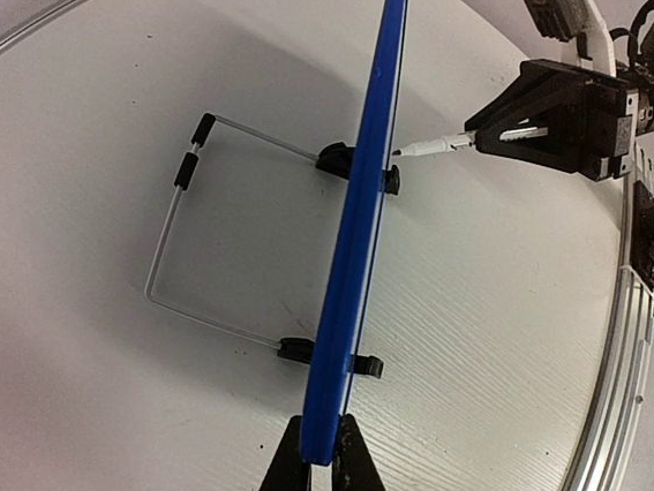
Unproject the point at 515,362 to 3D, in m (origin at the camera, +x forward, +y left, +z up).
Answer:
(0.331, -0.177, -0.112)

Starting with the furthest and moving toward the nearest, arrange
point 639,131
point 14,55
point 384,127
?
point 14,55
point 639,131
point 384,127

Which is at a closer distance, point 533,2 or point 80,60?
point 533,2

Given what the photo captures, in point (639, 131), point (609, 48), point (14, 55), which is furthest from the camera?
point (14, 55)

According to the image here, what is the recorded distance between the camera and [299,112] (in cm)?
34.2

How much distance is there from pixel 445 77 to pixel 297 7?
19.9 centimetres

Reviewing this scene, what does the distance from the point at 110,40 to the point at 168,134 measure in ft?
0.436

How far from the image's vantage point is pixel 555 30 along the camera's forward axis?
0.653ft

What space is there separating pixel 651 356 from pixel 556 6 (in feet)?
1.599

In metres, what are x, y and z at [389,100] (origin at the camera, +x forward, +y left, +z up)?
(0.078, -0.013, 0.030)

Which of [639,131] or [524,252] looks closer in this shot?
[639,131]

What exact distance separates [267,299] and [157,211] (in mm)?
103

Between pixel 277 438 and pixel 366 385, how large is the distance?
0.076 m

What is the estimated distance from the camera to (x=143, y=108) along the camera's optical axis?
0.291m

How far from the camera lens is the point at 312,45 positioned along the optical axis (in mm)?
380

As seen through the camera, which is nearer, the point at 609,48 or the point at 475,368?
the point at 609,48

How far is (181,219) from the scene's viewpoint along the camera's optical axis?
0.896ft

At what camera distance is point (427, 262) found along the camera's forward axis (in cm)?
33.4

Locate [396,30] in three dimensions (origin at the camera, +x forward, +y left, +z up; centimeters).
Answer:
(8.8, -1.8, 5.4)

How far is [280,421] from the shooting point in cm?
24.9

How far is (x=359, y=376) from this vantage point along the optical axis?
0.279m

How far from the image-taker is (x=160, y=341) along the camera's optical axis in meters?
0.240

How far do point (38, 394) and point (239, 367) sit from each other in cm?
14.2
